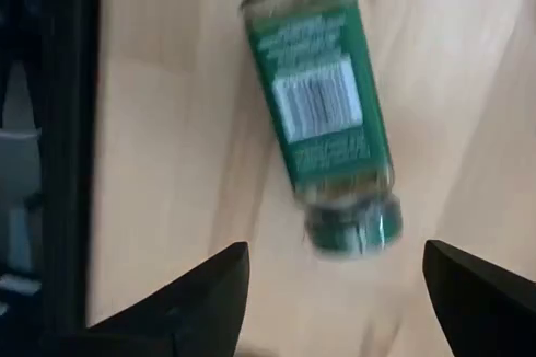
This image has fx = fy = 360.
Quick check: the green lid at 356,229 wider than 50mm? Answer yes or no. No.
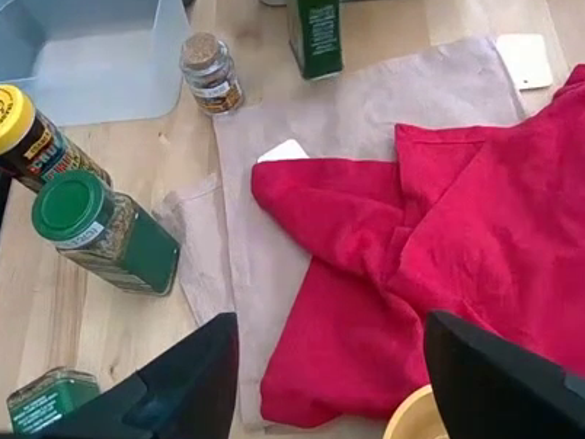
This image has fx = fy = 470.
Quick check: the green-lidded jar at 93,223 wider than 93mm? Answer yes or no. No.
